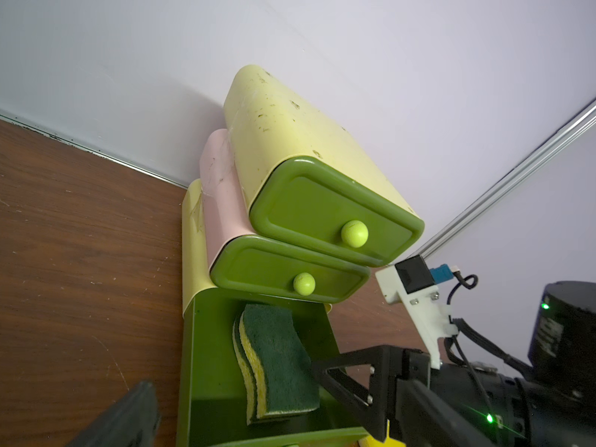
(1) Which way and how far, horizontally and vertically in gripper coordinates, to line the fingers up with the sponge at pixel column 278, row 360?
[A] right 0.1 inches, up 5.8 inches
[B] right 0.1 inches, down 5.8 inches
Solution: B
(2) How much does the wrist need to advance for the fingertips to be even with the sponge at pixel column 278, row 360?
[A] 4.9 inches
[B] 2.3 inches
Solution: A
